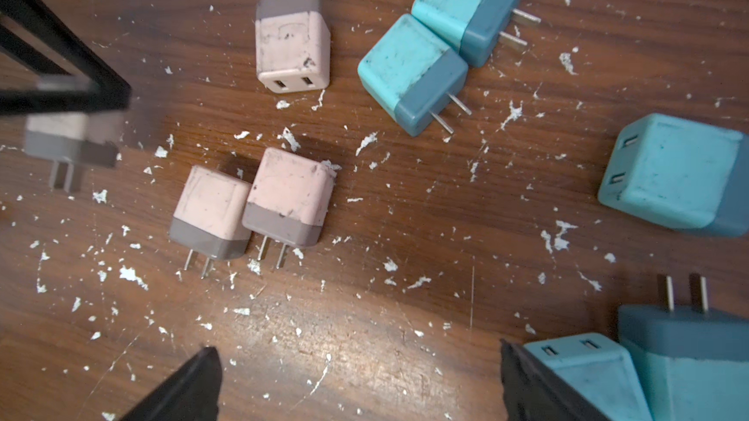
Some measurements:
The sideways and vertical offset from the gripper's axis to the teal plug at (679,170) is 14.4 cm to the right and 4.2 cm up.
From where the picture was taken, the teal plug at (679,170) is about 12.7 cm away.
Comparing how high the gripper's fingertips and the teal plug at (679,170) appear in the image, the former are lower.
